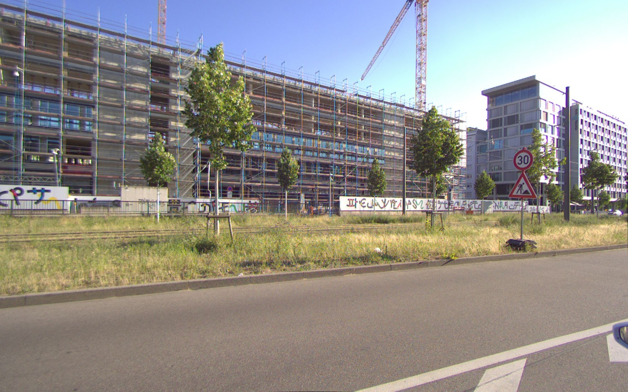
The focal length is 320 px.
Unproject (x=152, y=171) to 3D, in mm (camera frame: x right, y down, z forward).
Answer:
(-11336, -1774, 22275)

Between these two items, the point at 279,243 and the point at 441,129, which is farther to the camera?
the point at 441,129

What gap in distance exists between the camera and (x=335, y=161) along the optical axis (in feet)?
181

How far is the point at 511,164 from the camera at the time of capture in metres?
9.50

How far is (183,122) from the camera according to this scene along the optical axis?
9215 millimetres

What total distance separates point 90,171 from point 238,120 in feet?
119

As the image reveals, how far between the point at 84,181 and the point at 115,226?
81.8ft

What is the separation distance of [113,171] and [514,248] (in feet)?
137

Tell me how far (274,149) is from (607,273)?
147 feet

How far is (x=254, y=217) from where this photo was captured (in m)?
22.8

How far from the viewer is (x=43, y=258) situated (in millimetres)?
6983

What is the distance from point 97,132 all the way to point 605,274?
44363 millimetres

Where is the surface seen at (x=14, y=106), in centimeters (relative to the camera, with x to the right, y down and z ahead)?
(-3067, -899, 3276)

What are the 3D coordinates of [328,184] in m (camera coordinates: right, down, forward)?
(2.09, -2.32, 54.62)

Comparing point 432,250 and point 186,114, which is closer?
point 432,250

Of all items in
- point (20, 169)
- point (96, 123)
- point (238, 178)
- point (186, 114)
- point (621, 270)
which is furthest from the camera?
point (238, 178)

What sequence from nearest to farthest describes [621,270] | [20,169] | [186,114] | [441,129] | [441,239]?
[621,270], [186,114], [441,239], [441,129], [20,169]

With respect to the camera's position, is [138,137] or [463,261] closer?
[463,261]

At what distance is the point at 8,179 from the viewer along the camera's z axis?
33.1 meters

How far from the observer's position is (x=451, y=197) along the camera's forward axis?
2400 inches

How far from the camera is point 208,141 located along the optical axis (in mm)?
9600

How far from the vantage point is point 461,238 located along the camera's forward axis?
11475 mm

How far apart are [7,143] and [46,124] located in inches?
153
